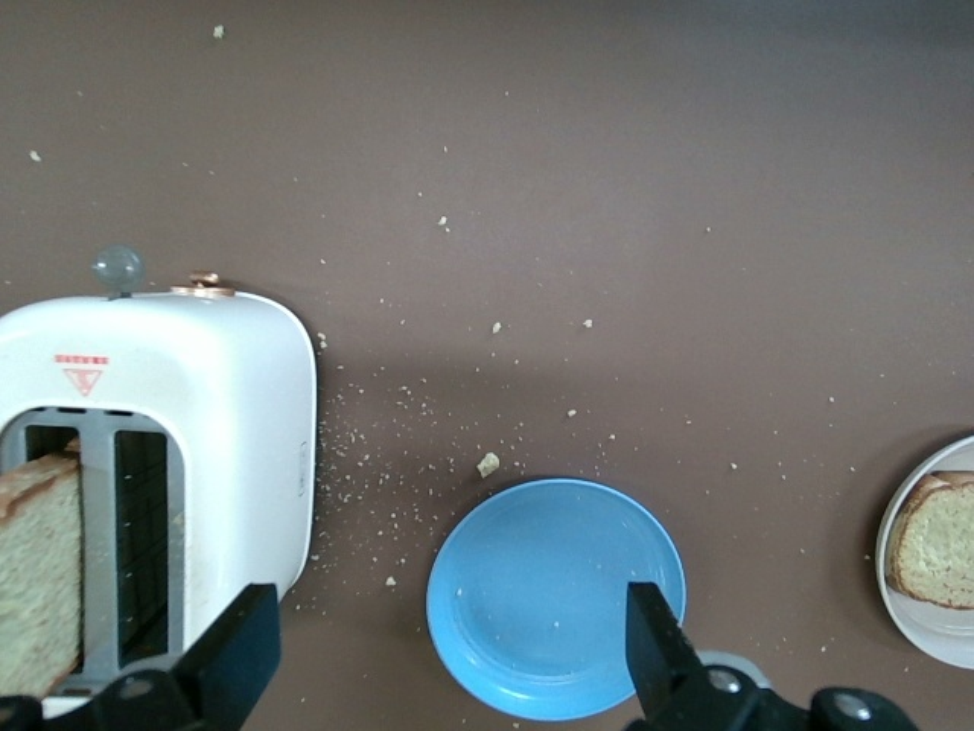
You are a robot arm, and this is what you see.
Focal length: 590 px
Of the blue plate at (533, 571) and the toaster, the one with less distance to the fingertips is the toaster.
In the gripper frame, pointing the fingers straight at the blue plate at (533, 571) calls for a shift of 4.2 cm right and 12.0 cm down.
